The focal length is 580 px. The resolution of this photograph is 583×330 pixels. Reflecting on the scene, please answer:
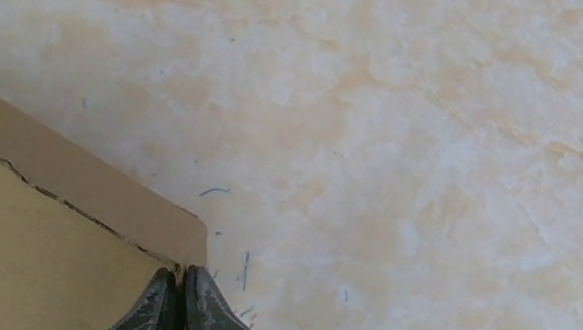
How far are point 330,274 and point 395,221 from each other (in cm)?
5.7

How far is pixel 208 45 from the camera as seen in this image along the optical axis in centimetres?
39.8

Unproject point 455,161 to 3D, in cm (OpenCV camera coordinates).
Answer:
(11.0, -0.1, 41.5)

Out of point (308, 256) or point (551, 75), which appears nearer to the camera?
point (308, 256)

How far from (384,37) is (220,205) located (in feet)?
0.554

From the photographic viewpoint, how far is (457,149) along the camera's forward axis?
16.42 inches

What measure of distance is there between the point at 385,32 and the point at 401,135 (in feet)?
0.248

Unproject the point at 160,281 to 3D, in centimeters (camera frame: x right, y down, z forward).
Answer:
(-3.0, 2.6, 12.7)

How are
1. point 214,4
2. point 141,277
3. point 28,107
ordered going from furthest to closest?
point 214,4 → point 28,107 → point 141,277

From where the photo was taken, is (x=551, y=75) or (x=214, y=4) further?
(x=551, y=75)

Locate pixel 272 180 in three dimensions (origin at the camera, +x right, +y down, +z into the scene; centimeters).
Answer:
(-1.4, 1.0, 38.4)

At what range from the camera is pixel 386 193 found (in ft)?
1.306

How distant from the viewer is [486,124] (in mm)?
427

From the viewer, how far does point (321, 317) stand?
36.8 centimetres

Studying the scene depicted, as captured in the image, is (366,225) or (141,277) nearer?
(141,277)

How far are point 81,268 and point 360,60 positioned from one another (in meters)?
0.292

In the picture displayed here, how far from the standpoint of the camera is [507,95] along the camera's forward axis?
436 mm

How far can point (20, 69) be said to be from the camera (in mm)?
366

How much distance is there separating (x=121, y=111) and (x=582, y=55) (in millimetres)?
333

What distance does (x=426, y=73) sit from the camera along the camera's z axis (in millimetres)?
427

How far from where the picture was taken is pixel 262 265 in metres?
0.368

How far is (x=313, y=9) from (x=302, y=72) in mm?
48

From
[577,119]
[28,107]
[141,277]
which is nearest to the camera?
[141,277]
